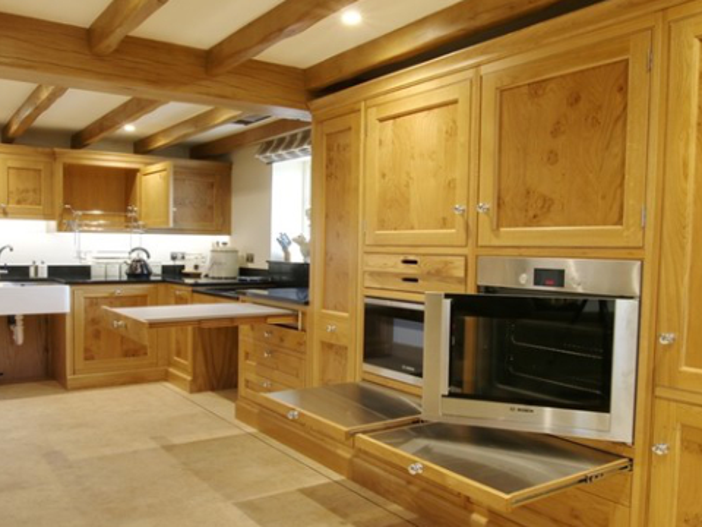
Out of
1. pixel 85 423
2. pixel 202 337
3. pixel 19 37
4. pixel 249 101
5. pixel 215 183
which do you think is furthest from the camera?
pixel 215 183

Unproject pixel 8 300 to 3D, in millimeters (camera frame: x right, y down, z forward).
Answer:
(-2474, 269, 4413)

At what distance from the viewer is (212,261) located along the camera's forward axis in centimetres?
532

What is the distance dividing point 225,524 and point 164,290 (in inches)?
110

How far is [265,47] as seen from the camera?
2.66 metres

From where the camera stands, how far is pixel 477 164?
2.39 m

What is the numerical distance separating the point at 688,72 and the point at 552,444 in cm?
123

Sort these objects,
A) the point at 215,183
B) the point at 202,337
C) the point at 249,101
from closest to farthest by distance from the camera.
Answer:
the point at 249,101 < the point at 202,337 < the point at 215,183

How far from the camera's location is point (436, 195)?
2.58m

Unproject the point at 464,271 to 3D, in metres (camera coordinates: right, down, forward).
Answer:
(0.44, 0.03, 2.45)

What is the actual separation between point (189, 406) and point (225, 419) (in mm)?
463

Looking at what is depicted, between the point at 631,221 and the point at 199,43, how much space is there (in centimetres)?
209

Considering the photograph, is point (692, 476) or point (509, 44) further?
point (509, 44)

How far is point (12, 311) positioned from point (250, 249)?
1914mm

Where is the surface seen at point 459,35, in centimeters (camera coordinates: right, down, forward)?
(45, -93, 257)

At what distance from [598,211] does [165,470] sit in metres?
2.36

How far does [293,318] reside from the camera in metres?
3.42

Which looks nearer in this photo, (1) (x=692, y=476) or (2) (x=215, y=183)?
(1) (x=692, y=476)

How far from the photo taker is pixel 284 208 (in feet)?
16.8

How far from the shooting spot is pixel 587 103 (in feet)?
6.73

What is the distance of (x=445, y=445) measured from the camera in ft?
6.79

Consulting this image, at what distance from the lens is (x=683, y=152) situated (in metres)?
1.81

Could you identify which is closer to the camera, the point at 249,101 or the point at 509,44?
the point at 509,44
